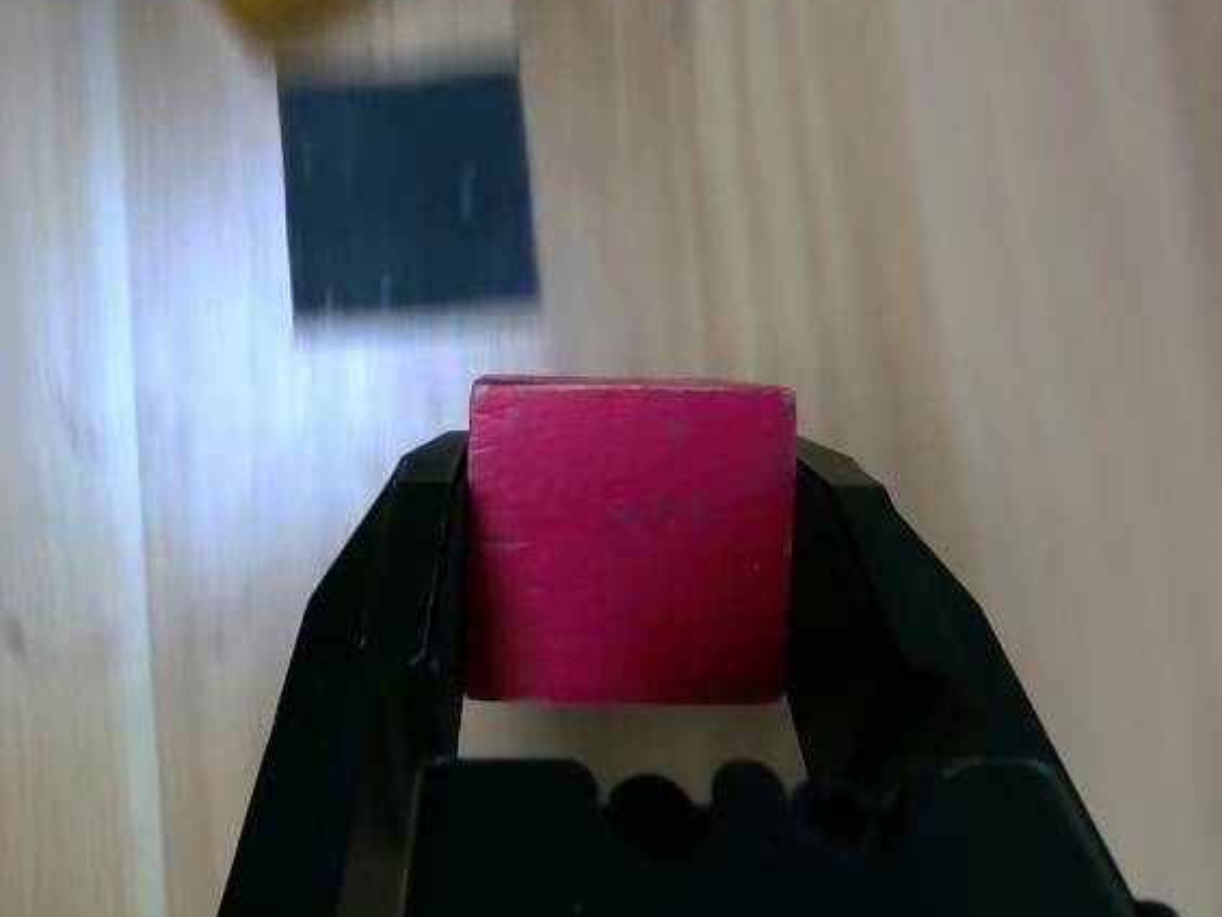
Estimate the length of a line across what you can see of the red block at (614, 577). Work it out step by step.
Actual span ≈ 4.3 cm
Edges: (609, 705), (624, 381)
Apparent span = √((624 − 609)² + (705 − 381)²) = 324 px
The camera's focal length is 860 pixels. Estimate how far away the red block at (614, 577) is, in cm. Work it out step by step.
Depth = focal length × actual span ÷ apparent span = 860 × 4.3 ÷ 324 = 11.4 cm
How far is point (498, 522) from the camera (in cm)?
11.1
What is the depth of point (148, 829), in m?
0.155
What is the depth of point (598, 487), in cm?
11.1
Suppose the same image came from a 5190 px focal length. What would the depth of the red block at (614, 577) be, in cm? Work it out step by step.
Depth = focal length × actual span ÷ apparent span = 5190 × 4.3 ÷ 324 = 68.9 cm
